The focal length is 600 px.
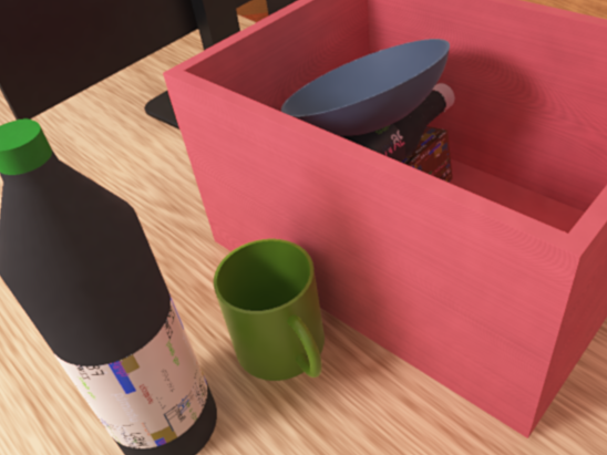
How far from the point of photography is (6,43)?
67.1 centimetres

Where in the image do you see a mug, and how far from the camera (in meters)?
(273, 330), 0.510 meters

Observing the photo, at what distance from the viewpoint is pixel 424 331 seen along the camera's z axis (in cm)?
50.5

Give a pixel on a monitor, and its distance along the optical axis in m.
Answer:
(95, 19), 0.738 m

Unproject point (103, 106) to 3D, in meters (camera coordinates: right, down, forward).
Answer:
(-0.317, -0.192, 0.973)

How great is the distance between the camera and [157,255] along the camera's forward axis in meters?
0.706

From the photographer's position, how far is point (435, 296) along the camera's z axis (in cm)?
46.4

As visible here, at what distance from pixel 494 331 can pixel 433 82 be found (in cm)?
23.4

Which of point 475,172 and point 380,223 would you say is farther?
point 475,172

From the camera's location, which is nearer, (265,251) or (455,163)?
(265,251)

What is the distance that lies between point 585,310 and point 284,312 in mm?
237

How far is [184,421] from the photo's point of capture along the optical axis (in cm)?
48.5

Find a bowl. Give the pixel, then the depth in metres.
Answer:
(369, 83), 0.656 metres

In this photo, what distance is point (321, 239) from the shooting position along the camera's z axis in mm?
536

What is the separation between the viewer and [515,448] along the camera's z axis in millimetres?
485

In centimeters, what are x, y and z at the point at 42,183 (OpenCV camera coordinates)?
(-14.4, -2.5, 34.1)

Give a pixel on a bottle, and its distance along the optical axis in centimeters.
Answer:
(99,300), 37.1 centimeters

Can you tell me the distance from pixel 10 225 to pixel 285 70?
1.264 feet

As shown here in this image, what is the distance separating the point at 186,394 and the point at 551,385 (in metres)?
0.289

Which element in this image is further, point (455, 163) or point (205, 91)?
point (455, 163)

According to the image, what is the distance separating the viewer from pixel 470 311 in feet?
1.458
